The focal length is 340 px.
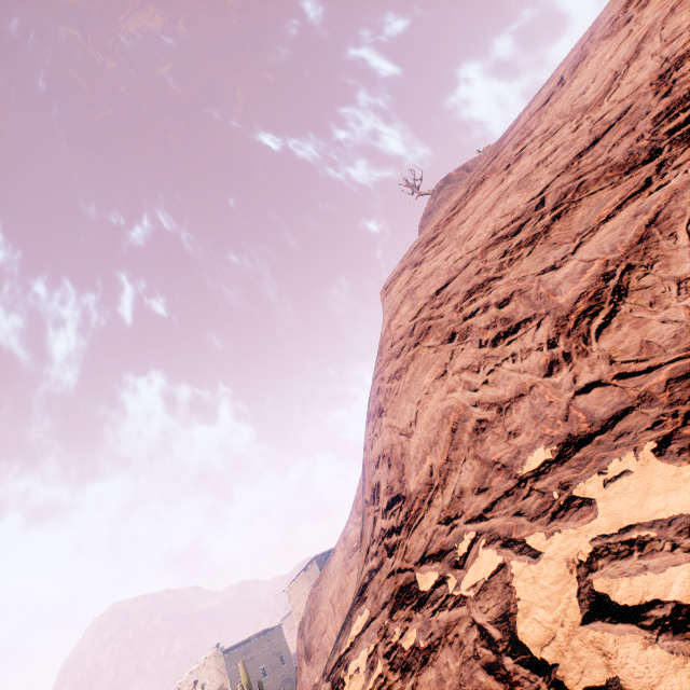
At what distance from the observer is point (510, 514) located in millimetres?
2705

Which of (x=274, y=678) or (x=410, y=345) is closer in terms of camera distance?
(x=410, y=345)

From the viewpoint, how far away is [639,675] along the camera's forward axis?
1240 mm

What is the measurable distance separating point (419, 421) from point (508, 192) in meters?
5.15

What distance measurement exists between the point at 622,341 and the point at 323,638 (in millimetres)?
20773

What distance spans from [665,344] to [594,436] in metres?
0.83

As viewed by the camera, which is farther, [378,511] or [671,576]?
[378,511]

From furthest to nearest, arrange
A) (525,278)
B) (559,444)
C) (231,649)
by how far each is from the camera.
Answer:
(231,649)
(525,278)
(559,444)

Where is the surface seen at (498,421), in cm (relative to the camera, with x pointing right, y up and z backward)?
(166, -82, -373)

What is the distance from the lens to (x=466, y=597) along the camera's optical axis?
2445 mm

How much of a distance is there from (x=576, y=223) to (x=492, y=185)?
14.8 feet

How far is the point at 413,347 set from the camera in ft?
21.5

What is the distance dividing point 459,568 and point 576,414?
1567 millimetres

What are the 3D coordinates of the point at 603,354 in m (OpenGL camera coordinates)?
(2.19, -0.08, -2.93)

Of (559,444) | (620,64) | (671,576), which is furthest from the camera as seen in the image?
(620,64)

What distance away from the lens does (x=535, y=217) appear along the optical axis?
5418mm

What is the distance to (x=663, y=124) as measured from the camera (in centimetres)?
407

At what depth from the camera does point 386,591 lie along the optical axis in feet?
12.6

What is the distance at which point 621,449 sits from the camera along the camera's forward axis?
7.16 ft

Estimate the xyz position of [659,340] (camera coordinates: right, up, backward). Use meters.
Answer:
(2.32, 0.04, -2.55)

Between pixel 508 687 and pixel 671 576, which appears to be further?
pixel 508 687

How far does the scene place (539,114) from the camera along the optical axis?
8.27 m

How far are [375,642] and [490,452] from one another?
2.10 m
